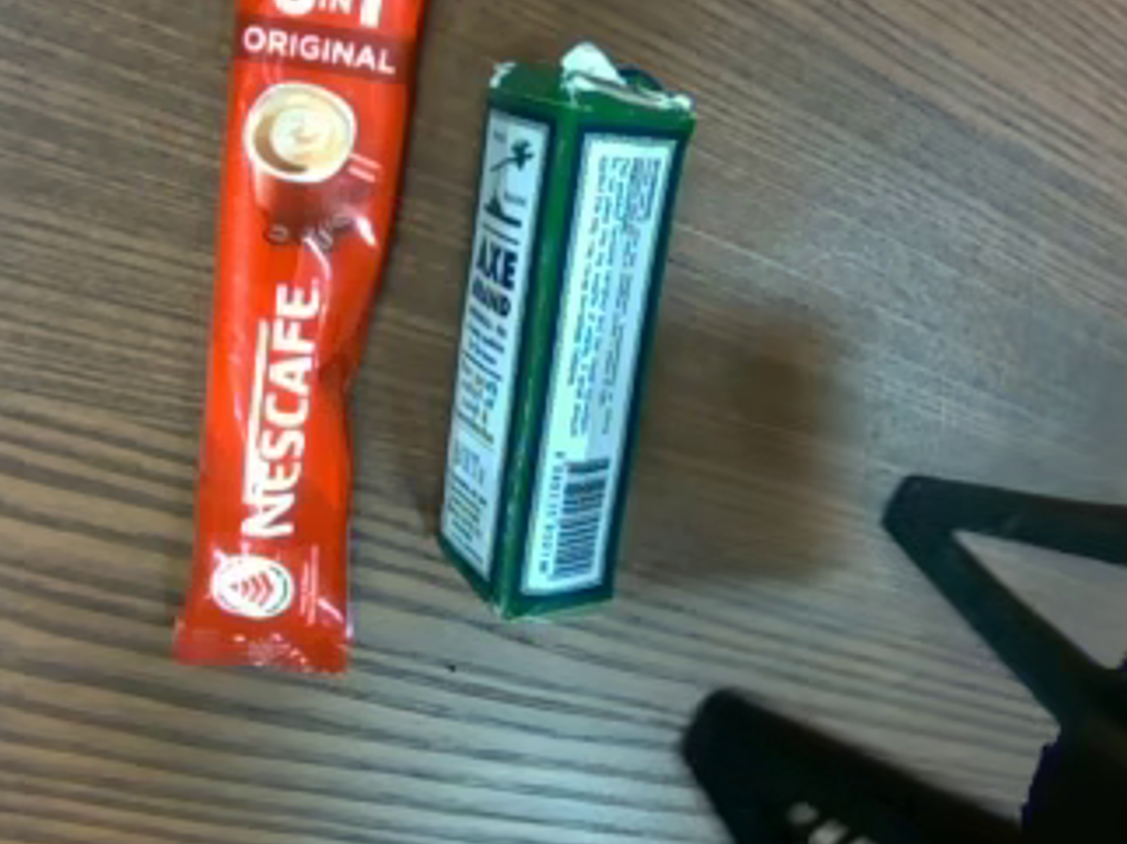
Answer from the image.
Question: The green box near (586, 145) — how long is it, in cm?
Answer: 10.0

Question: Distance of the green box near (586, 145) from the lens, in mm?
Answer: 183

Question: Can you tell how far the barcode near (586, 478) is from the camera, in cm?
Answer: 20.6

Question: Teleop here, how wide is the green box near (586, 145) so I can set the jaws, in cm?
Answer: 3.4

